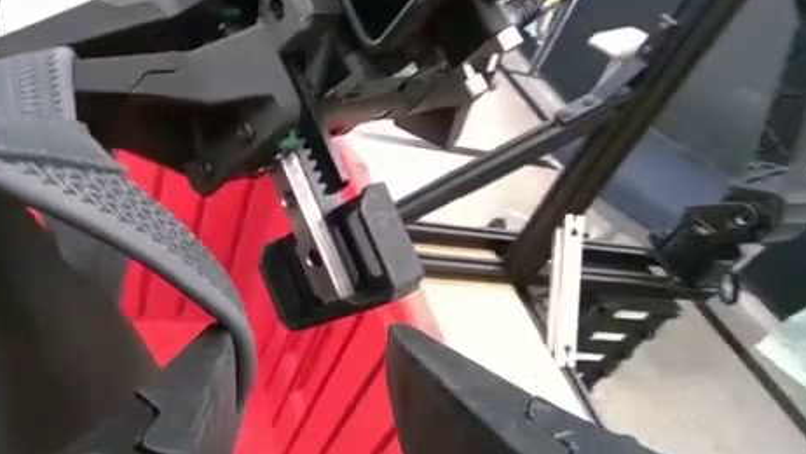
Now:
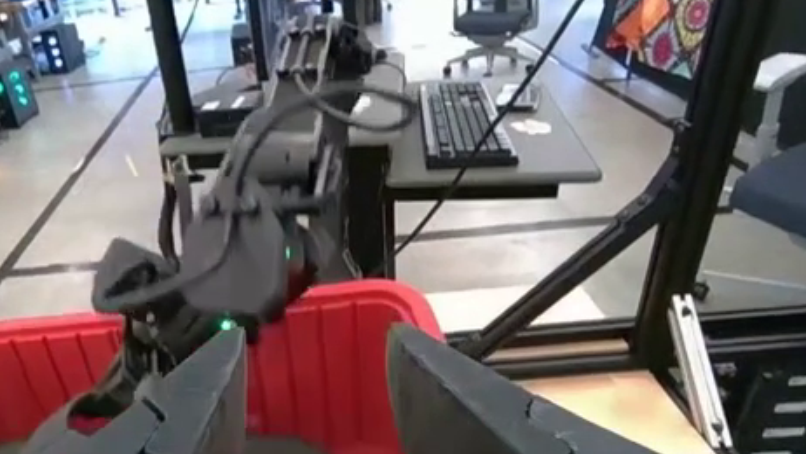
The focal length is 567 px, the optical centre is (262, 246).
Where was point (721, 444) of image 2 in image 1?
[566, 364]
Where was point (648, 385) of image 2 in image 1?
[511, 299]
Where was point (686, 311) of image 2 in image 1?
[573, 233]
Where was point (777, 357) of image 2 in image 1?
[616, 290]
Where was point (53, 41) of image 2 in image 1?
out of view
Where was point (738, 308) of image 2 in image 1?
[593, 240]
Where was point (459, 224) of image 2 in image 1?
hidden
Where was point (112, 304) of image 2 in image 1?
moved
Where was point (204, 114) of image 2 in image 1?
out of view
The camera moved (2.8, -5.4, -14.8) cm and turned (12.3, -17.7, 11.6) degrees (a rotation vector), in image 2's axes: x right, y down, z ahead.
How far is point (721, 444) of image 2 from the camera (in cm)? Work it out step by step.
In image 1: (566, 364)
Lens distortion: small
Corrected for the turn = (566, 364) rotated by (-12.3, 17.7, -11.6) degrees = (925, 443)
Shift in x = 925 − 721 = 204 px
Pixels from centre = 925 − 262 = 663 px
Depth = (focal length × move right − pixels from centre × move ahead) / shift = (567 × 2.8 − 663 × (-14.8)) / 204 = (1587.6 − (-9812.4)) / 204 = 11400 / 204 = 55.9 cm
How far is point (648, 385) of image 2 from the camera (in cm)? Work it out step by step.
In image 1: (511, 299)
Lens distortion: small
Corrected for the turn = (511, 299) rotated by (-12.3, 17.7, -11.6) degrees = (800, 366)
Shift in x = 800 − 648 = 152 px
Pixels from centre = 800 − 262 = 538 px
Depth = (focal length × move right − pixels from centre × move ahead) / shift = (567 × 2.8 − 538 × (-14.8)) / 152 = (1587.6 − (-7962.4)) / 152 = 9550 / 152 = 62.8 cm
